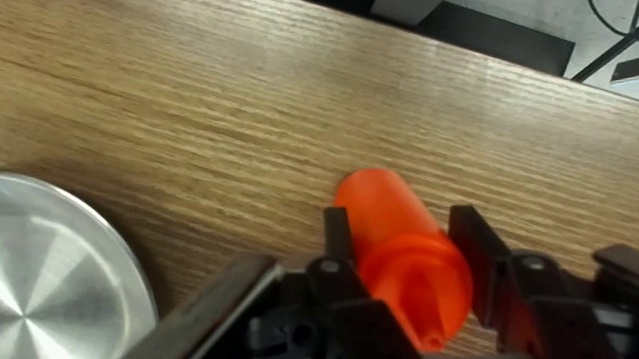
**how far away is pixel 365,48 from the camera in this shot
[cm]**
23.9 centimeters

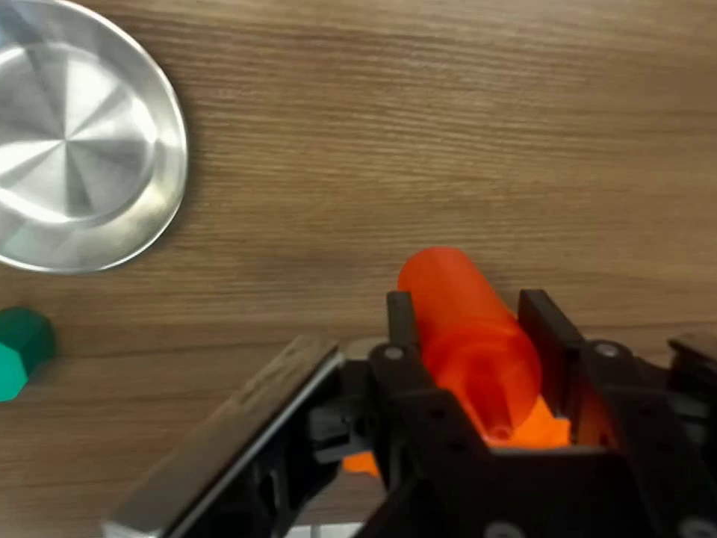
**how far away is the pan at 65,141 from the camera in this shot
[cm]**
30.3 centimeters

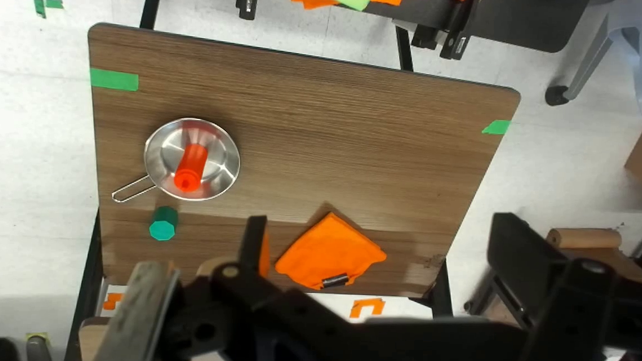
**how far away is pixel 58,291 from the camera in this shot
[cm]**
159.2 centimeters

